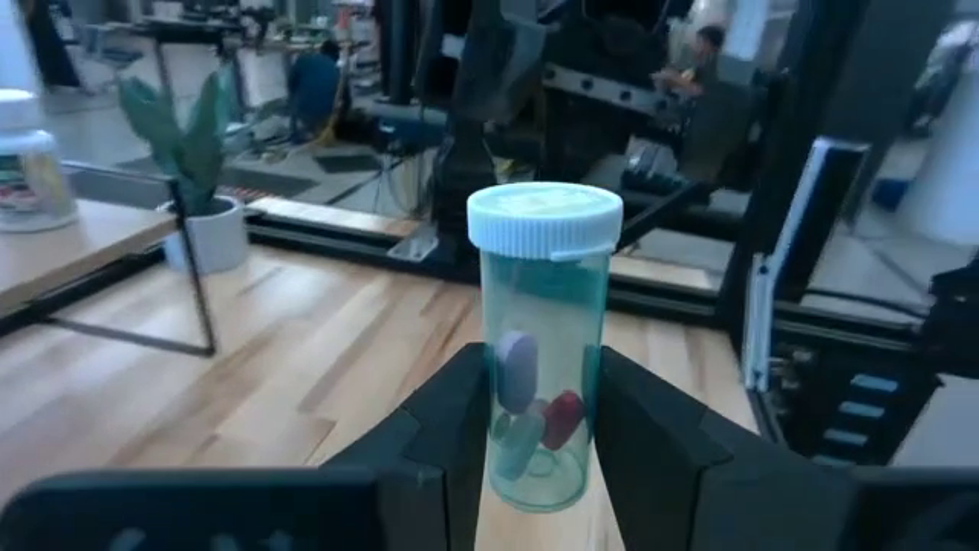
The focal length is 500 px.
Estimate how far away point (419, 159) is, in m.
0.977
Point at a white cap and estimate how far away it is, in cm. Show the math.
Position in the image: (539, 221)
Edge pixels: (468, 221), (621, 221)
Span in the image = 621 - 468 = 153 px
Physical span ≈ 2.6 cm
Depth = focal length * physical span / span in the image = 500 * 2.6 / 153 = 8.5 cm
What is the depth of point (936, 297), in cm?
56.6
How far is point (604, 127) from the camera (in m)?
0.262
